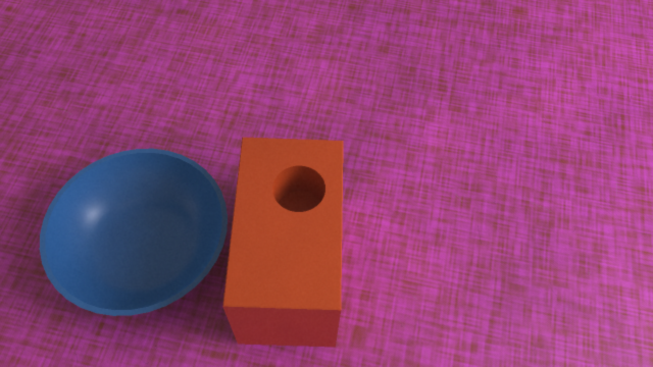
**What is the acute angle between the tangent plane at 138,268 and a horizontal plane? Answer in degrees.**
0 degrees.

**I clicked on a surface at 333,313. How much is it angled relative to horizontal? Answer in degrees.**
88 degrees.

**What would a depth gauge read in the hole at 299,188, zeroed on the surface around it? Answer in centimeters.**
3 cm.

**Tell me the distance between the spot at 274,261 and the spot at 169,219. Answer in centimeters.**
11 cm.

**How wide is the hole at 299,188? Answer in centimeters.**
3 cm.

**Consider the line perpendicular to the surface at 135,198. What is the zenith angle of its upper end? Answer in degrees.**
32 degrees.

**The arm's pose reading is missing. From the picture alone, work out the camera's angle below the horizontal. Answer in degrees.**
60 degrees.

